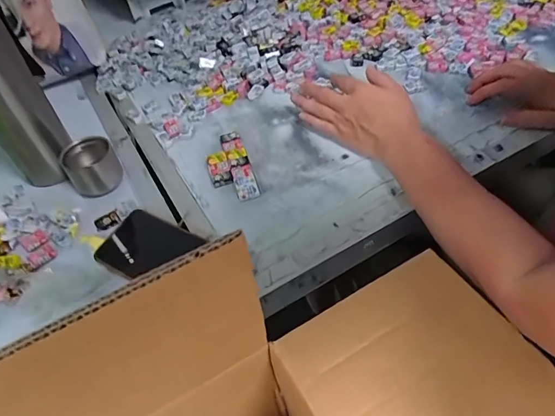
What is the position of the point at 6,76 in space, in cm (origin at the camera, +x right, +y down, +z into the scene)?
(-29.0, -14.1, 42.7)

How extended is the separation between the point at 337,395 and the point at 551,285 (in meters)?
0.169

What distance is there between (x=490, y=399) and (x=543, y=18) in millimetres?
642

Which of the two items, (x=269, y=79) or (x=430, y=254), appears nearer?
(x=430, y=254)

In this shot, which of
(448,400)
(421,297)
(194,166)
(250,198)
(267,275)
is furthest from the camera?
(194,166)

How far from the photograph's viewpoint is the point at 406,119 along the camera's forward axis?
487mm

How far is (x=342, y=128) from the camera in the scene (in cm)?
53.1

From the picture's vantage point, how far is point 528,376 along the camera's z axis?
0.309 metres

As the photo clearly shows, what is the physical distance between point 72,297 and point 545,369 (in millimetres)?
418

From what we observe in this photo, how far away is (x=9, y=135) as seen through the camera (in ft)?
1.567

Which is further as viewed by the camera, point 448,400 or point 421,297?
point 421,297

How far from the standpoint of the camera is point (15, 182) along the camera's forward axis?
52.0 cm

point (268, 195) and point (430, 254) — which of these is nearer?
point (430, 254)

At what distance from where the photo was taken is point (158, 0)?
78.7 cm

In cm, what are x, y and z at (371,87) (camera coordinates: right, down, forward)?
(11.5, -14.8, 50.8)

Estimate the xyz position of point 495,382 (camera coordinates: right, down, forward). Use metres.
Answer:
(0.160, 0.129, 0.309)

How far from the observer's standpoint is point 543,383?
306 mm

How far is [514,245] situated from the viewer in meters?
0.348

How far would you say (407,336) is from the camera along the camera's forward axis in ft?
1.112

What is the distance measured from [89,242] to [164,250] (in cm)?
32.0

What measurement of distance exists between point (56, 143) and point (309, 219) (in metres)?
0.328

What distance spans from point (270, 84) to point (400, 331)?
420 mm

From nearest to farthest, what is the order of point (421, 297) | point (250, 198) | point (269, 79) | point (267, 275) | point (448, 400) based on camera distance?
1. point (448, 400)
2. point (421, 297)
3. point (267, 275)
4. point (250, 198)
5. point (269, 79)
